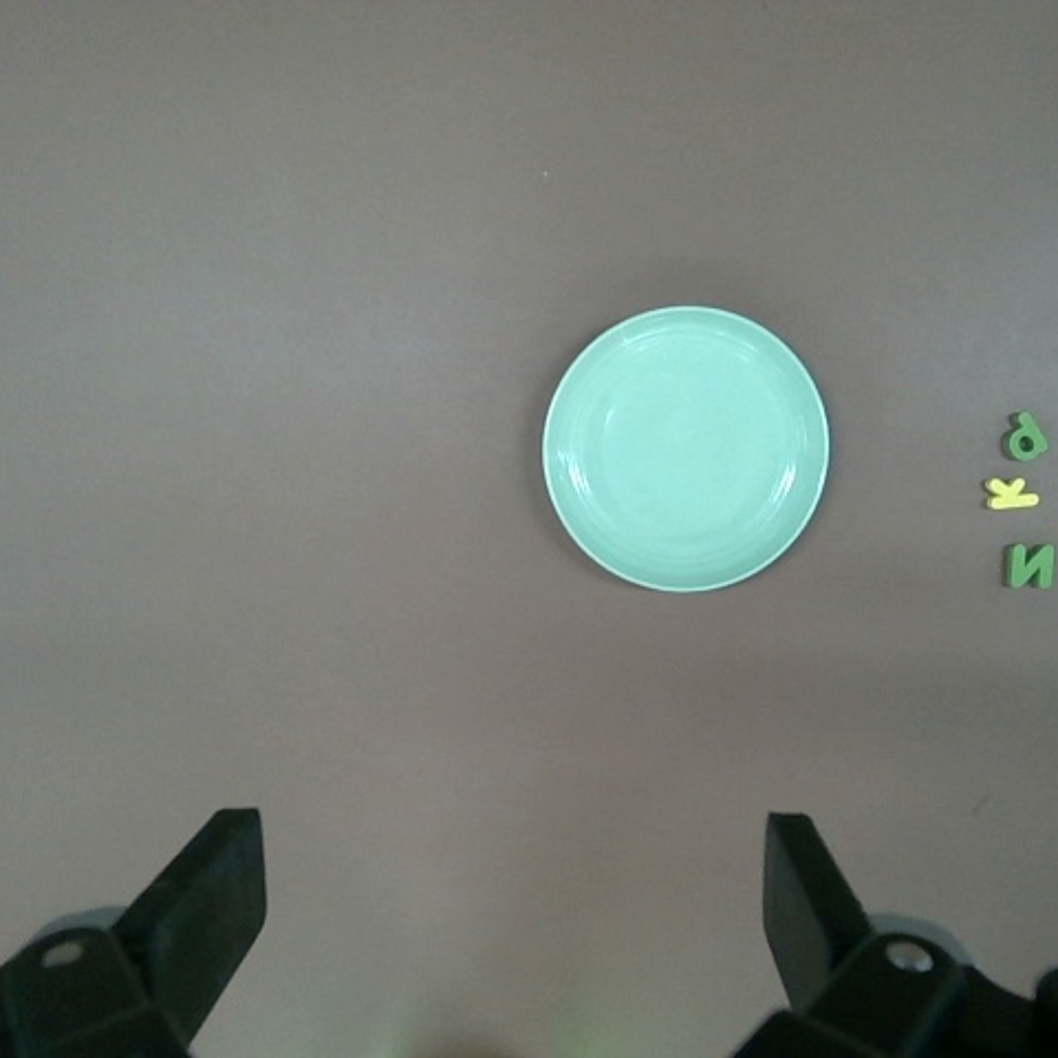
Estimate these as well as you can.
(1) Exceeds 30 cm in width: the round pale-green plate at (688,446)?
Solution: no
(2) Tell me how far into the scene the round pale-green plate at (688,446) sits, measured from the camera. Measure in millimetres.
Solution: 619
